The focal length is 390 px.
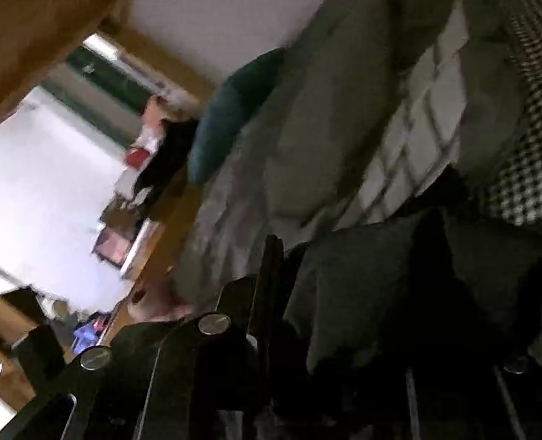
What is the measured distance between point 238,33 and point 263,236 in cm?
85.6

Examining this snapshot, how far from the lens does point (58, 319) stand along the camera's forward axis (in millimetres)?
1017

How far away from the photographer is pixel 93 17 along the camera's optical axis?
1190mm

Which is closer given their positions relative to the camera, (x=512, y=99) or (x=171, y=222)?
(x=512, y=99)

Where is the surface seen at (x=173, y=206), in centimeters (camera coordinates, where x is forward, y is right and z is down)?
(135.1, -34.7, -4.2)

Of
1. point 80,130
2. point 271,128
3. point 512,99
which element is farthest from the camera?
point 80,130

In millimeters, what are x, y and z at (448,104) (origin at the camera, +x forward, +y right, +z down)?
(371, 191, -121)

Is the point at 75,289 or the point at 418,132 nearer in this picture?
the point at 418,132

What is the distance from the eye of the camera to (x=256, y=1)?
1.084 meters

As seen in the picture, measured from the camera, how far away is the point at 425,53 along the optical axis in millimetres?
421

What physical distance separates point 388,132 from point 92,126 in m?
2.416

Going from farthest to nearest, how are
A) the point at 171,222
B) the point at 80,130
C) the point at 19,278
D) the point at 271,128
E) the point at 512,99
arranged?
the point at 80,130 → the point at 19,278 → the point at 171,222 → the point at 271,128 → the point at 512,99

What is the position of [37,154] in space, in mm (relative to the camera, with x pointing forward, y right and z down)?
(2266, -1607, -381)

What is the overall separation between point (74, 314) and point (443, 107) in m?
1.153

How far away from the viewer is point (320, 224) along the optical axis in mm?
548

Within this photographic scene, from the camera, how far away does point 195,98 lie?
1.432 meters

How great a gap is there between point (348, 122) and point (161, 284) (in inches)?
30.79

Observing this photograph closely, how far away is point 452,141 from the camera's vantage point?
14.72 inches

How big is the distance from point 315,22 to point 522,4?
2.081 ft

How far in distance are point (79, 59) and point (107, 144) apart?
0.620 metres

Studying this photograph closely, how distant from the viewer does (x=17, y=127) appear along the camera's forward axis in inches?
88.39

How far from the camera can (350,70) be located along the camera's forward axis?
1.524 ft

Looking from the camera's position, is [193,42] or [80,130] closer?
[193,42]
